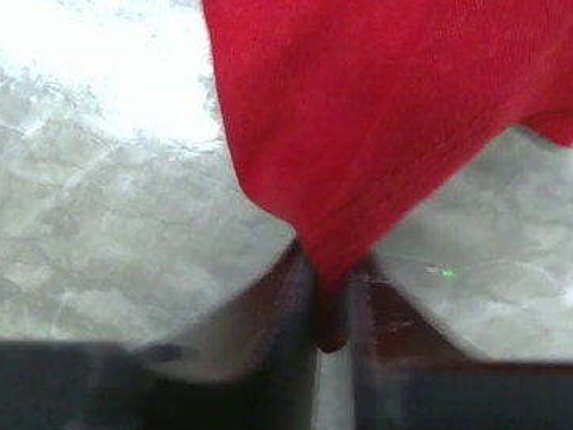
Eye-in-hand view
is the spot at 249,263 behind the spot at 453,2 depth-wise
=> yes
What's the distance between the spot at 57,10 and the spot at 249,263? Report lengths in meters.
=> 0.074 metres
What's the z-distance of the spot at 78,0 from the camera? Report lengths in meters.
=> 0.141 metres
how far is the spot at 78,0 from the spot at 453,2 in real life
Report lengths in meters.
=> 0.084 metres
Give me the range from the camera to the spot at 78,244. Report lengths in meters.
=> 0.160 metres
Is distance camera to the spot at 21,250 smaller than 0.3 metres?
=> yes
